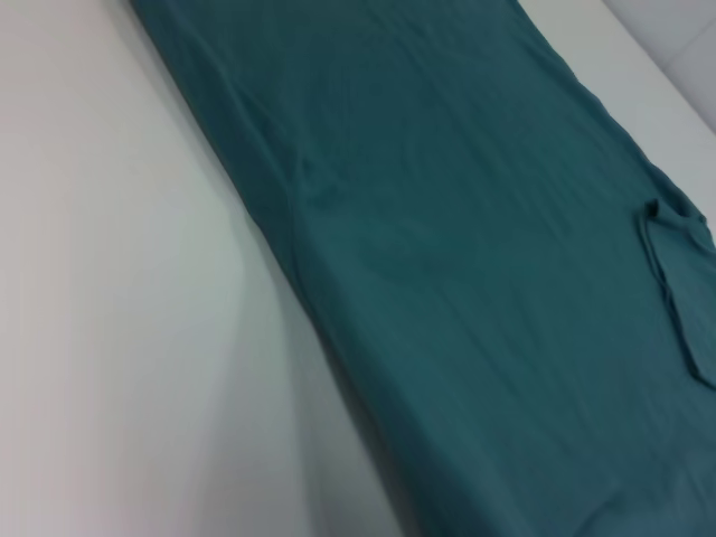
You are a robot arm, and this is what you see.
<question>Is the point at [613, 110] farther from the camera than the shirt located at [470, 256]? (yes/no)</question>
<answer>Yes.</answer>
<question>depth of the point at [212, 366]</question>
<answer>0.250 metres.</answer>
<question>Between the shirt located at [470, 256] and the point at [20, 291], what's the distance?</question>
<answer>0.237 metres.</answer>
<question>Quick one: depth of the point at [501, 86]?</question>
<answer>0.592 metres.</answer>
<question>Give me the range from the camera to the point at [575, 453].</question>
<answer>0.331 metres.</answer>
